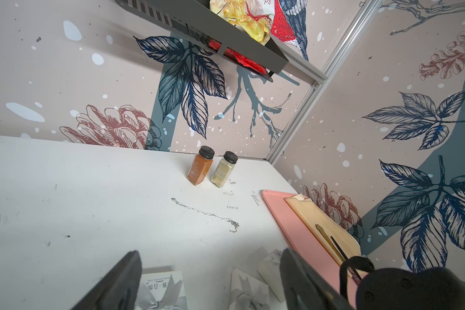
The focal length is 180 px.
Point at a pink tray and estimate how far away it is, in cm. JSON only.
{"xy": [300, 238], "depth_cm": 54.1}
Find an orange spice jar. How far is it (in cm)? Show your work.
Pixel: (203, 160)
Edges: (193, 184), (209, 146)
Apparent size = √((209 - 193)² + (184 - 146)²) = 41 px
True size ≈ 11.4 cm
Distance from the camera = focal length · true size / apparent size = 180 · 11.4 / 41 = 50.0 cm
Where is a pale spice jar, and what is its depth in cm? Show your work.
Pixel: (226, 165)
Edges: (215, 184), (233, 152)
Apparent size = √((233 - 215)² + (184 - 152)²) = 37 px
True size ≈ 11.0 cm
Distance from the camera = focal length · true size / apparent size = 180 · 11.0 / 37 = 53.5 cm
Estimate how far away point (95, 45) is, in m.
0.41
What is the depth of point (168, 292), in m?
0.26
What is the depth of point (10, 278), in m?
0.23
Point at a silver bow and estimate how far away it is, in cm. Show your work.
Pixel: (247, 299)
Edges: (233, 289), (269, 305)
Apparent size = √((269 - 233)² + (305 - 289)²) = 39 px
True size ≈ 7.1 cm
Distance from the camera = focal length · true size / apparent size = 180 · 7.1 / 39 = 32.8 cm
